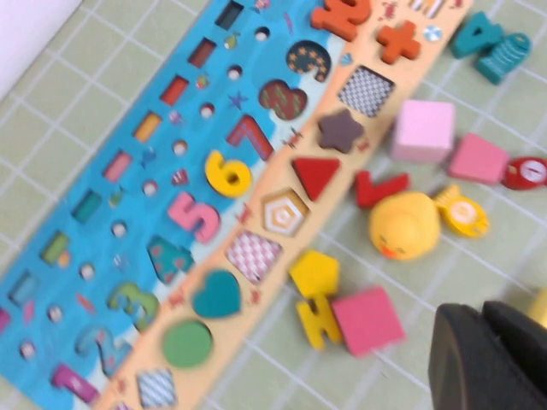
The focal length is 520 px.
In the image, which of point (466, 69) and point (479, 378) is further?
point (466, 69)

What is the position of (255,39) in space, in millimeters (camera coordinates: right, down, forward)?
(-17, -143, 438)

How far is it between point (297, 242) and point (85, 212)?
0.170 metres

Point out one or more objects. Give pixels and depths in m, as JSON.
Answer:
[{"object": "duck", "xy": [403, 224], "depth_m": 0.352}, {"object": "pink cube", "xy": [367, 320], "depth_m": 0.337}]

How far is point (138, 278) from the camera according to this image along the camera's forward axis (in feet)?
1.288

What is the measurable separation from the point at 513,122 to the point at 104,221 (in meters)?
0.324

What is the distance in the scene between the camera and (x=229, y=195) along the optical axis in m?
0.398

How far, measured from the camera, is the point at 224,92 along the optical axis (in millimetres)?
427

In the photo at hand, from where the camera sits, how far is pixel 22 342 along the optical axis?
0.390m

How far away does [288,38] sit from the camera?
0.434 m

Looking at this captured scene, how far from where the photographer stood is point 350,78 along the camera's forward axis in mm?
420

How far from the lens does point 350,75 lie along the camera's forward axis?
420mm

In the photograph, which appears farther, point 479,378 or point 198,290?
point 198,290

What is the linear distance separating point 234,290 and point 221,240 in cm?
4.1

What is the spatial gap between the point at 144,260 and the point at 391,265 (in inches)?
7.28

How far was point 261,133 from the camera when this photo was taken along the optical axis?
1.358 ft

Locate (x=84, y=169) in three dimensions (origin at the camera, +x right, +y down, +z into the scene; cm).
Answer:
(-15.6, -3.3, 42.6)
